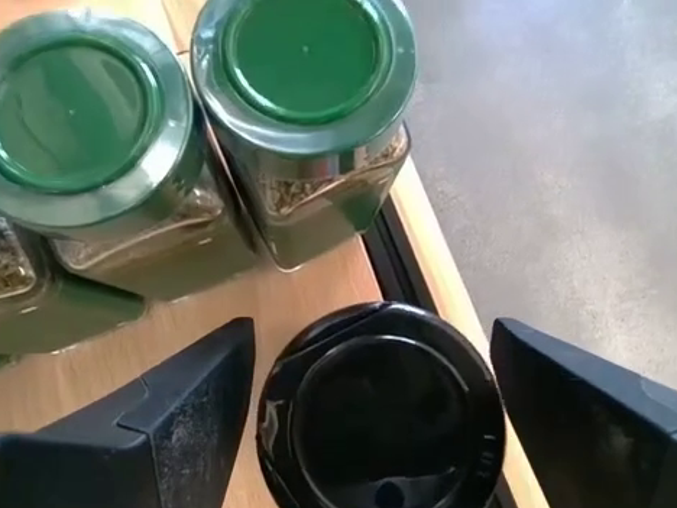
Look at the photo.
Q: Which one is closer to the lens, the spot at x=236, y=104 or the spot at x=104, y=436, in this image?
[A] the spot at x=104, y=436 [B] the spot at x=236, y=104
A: A
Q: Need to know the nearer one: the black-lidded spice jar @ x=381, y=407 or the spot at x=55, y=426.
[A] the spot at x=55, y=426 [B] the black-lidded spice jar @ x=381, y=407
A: A
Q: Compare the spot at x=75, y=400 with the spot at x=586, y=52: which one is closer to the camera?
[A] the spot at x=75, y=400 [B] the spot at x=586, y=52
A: A
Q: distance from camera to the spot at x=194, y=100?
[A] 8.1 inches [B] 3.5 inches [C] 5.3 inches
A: B
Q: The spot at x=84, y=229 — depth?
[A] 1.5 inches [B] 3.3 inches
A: B
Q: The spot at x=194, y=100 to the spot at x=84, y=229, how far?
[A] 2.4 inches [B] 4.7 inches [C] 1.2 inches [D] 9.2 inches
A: C
